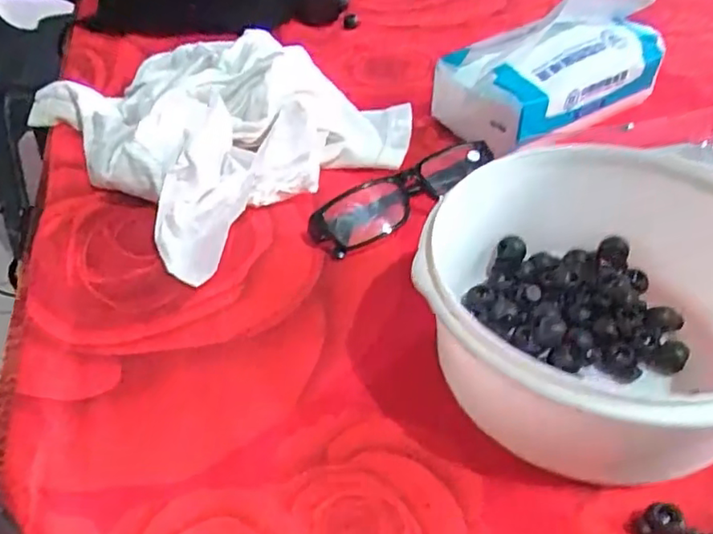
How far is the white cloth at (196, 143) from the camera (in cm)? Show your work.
Endpoints: (159, 256), (411, 106)
Actual size ≈ 22.3 cm
Apparent size = √((411 - 159)² + (256 - 106)²) = 293 px
Focal length ≈ 620 px
Depth = focal length · actual size / apparent size = 620 · 22.3 / 293 = 47.2 cm
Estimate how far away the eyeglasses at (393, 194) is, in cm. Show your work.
Endpoints: (312, 240), (491, 151)
Actual size ≈ 12.8 cm
Apparent size = √((491 - 312)² + (240 - 151)²) = 200 px
Depth = focal length · actual size / apparent size = 620 · 12.8 / 200 = 39.7 cm
